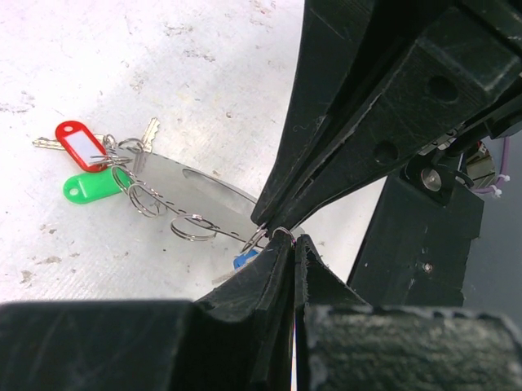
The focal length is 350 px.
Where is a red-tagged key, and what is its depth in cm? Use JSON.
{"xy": [76, 138], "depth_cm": 26.9}
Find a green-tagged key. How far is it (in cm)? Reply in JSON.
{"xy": [88, 186], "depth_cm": 26.0}
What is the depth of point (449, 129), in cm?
9.4
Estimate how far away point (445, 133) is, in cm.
9.6
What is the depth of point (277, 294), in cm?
8.9
